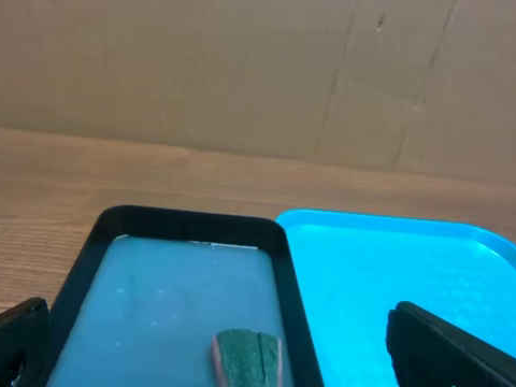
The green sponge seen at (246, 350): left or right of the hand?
right
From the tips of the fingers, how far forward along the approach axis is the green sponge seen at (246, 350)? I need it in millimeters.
around 103 millimeters
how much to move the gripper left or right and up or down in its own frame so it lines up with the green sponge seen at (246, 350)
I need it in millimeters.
right 19 millimeters / down 137 millimeters
